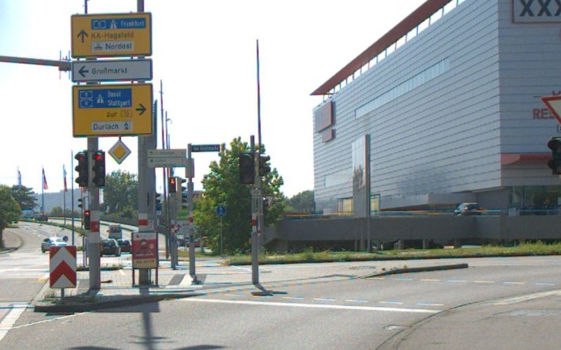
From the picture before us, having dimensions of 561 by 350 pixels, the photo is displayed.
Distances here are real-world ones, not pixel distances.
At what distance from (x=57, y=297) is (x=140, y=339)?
6.93 meters

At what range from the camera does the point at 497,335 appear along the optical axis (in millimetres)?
14251

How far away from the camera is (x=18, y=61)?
25393mm

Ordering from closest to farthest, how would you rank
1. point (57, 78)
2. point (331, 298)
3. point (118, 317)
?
1. point (118, 317)
2. point (331, 298)
3. point (57, 78)

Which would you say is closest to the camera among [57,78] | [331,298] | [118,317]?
[118,317]

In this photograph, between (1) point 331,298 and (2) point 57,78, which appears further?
(2) point 57,78

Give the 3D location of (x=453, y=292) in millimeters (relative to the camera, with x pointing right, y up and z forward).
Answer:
(3678, -2424, 23326)

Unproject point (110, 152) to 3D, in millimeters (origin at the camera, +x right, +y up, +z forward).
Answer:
(-4064, 510, 25356)

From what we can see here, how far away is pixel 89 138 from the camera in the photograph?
25.3 metres

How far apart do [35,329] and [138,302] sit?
5039 mm

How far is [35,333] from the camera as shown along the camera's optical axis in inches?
615

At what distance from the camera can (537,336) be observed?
13937mm

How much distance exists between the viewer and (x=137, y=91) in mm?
25433

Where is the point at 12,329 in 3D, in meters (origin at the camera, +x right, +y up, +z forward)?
(-4.11, -2.27, 16.08)

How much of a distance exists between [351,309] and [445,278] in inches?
316

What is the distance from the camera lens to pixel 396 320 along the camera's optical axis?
1772 centimetres

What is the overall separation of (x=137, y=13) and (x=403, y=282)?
30.5 ft

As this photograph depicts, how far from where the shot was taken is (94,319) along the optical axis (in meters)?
18.0

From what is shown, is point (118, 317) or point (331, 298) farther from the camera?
point (331, 298)

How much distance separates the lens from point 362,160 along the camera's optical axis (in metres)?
58.8

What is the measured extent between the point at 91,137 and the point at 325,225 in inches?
1717

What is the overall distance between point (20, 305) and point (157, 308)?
9.87 feet
